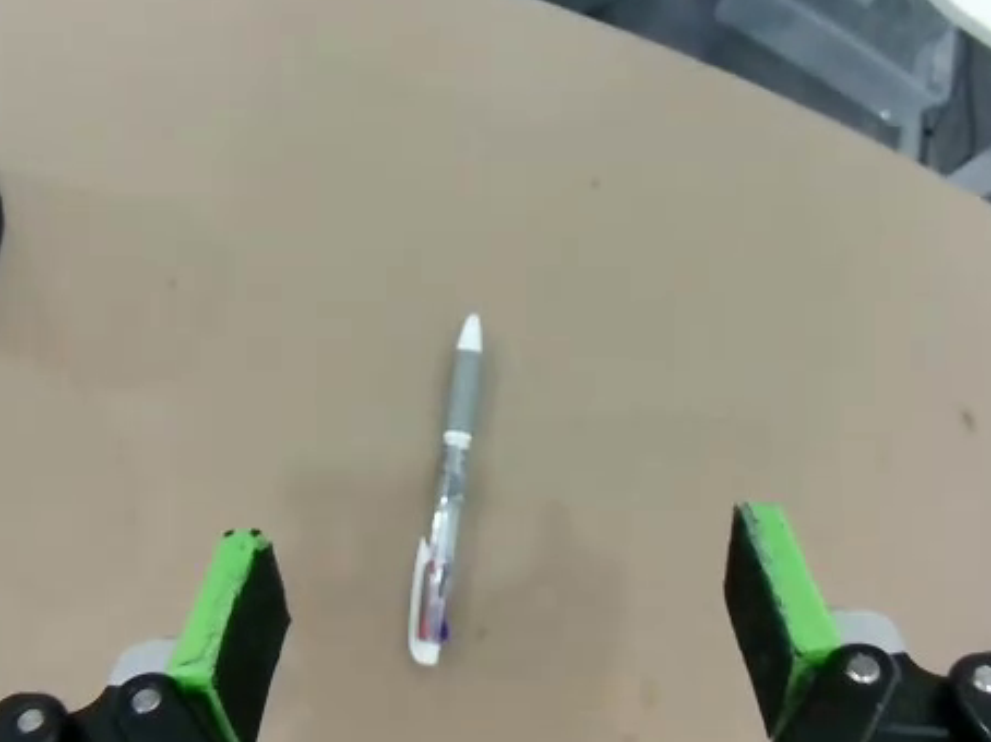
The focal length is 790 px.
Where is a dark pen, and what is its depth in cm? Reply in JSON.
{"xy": [450, 479], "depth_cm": 31.2}
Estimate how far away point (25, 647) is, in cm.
26.9
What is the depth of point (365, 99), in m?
0.35
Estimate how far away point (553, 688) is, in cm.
30.5
